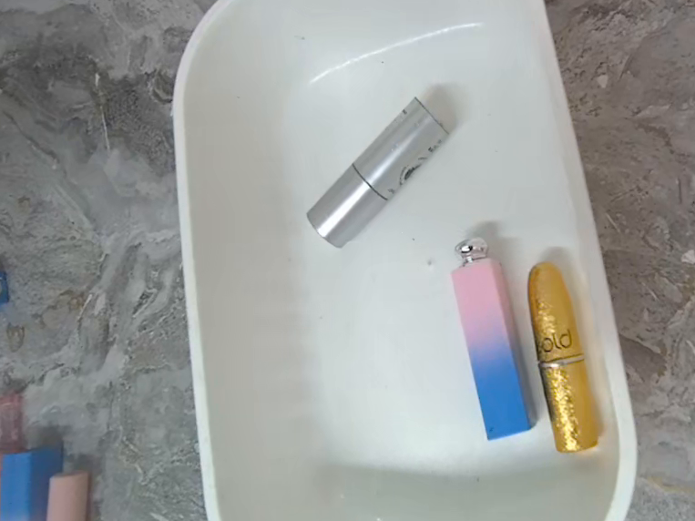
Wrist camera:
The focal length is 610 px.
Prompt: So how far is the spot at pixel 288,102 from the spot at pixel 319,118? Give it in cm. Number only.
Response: 1.7

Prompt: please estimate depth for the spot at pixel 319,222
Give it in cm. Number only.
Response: 31.4

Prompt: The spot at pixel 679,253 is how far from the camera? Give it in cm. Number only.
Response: 24.1

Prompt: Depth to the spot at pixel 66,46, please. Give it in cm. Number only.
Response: 43.5

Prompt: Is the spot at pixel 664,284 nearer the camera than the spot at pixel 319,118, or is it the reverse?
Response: spot at pixel 664,284

